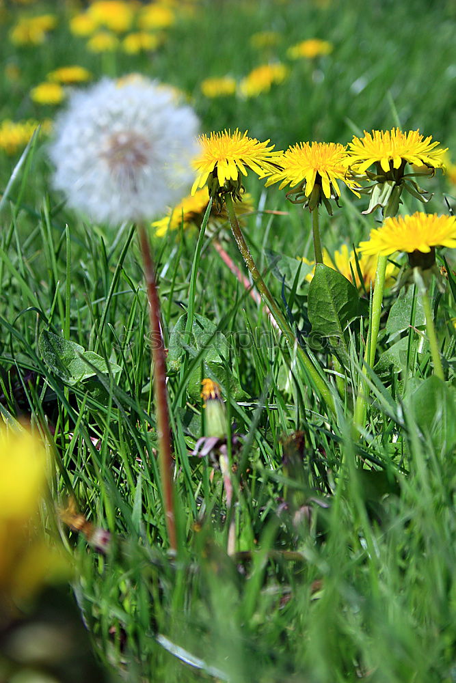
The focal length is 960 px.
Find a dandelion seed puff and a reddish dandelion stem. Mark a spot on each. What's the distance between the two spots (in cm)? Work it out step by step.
Dandelion seed puff: pixel (124, 149), depth ≈ 28.5 cm
Reddish dandelion stem: pixel (160, 388), depth ≈ 29.2 cm
Offset across the image ≈ 7.2 cm
Depth offset = 29.2 - 28.5 = 0.7 cm
Distance = sqrt(offset across the image^2 + depth offset^2) = sqrt(7.2^2 + 0.7^2) = 7.2 cm
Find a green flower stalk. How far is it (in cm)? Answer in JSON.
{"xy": [229, 188], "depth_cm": 35.7}
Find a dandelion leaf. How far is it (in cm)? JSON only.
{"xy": [71, 358], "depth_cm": 38.3}
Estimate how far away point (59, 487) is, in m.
0.35
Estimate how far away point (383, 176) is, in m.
0.35
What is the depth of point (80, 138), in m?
0.29
